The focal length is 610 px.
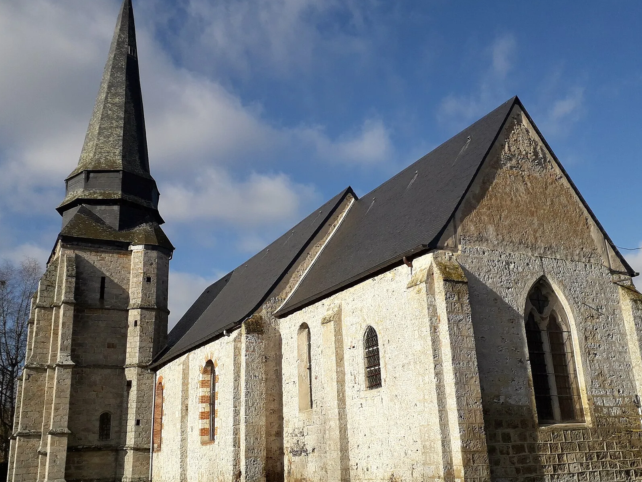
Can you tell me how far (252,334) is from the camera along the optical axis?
16.7m

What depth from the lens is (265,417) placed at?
16.3 metres

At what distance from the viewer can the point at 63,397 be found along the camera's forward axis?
2248 cm

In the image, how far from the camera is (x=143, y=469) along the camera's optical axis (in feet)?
73.7

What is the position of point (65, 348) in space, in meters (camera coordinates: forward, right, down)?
(23.11, -9.75, 4.11)

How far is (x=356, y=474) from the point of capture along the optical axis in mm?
13421

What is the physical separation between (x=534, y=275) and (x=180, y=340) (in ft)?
47.5

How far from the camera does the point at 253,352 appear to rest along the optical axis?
1660 centimetres

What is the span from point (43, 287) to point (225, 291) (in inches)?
291

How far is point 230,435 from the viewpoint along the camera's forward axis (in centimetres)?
1610

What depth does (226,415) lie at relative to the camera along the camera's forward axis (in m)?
16.6

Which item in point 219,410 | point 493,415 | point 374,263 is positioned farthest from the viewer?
point 219,410

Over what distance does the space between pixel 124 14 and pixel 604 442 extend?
28214 millimetres

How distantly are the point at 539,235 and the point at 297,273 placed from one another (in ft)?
24.0

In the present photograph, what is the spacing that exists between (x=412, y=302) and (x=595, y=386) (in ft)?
14.9

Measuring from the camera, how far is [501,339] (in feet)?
40.0

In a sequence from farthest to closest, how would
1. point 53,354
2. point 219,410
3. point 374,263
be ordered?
1. point 53,354
2. point 219,410
3. point 374,263

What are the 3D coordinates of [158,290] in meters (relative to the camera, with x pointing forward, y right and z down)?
(25.18, -6.73, 2.07)

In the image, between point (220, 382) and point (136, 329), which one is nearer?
point (220, 382)

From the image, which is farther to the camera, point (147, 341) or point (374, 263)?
point (147, 341)

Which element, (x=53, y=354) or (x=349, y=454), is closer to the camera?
(x=349, y=454)

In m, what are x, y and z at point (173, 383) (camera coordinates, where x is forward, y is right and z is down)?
(22.00, -5.38, 5.20)

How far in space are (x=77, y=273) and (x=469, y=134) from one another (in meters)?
16.9
